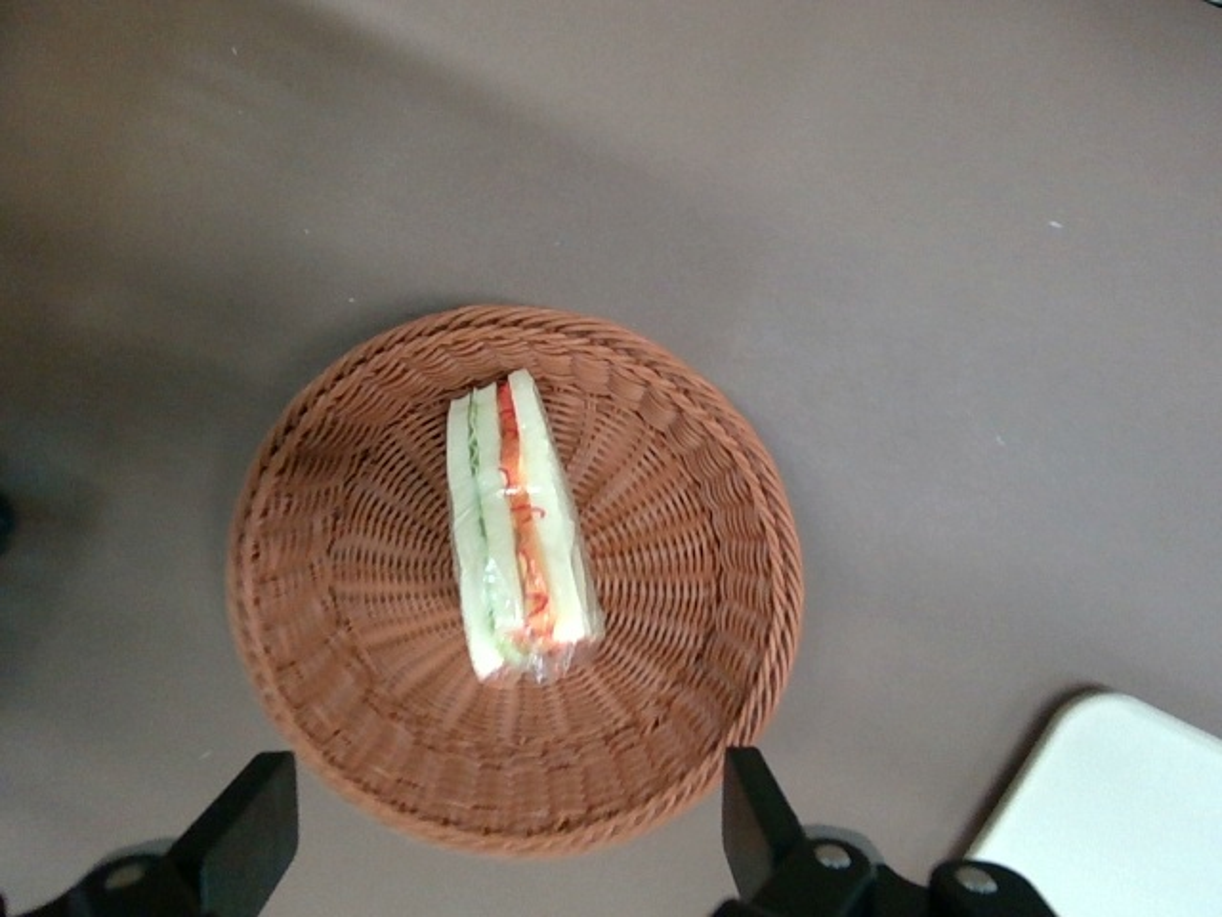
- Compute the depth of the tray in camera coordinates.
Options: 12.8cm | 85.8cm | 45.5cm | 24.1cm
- 45.5cm
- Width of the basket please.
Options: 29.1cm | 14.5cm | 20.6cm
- 29.1cm
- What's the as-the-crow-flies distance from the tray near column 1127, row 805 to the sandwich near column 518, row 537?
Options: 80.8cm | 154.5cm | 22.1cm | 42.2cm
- 42.2cm
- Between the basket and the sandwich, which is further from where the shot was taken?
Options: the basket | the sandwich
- the basket
